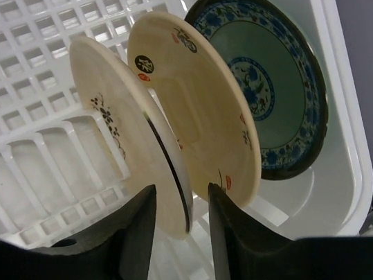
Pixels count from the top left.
| left/right shift for the patterned teal plate near (x=273, y=83) | right 6.5 cm |
| fingertip distance (the rack near (x=25, y=49)) | 19.6 cm |
| camera depth of the patterned teal plate near (x=273, y=83) | 19.8 cm |
